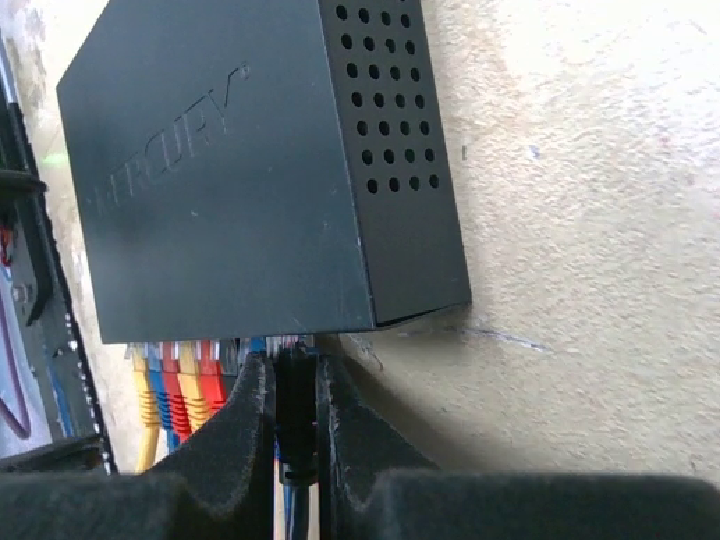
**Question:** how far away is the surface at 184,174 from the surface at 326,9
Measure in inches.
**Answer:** It comes to 2.4 in.

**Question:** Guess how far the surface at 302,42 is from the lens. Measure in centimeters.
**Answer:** It's roughly 10.5 cm from the lens.

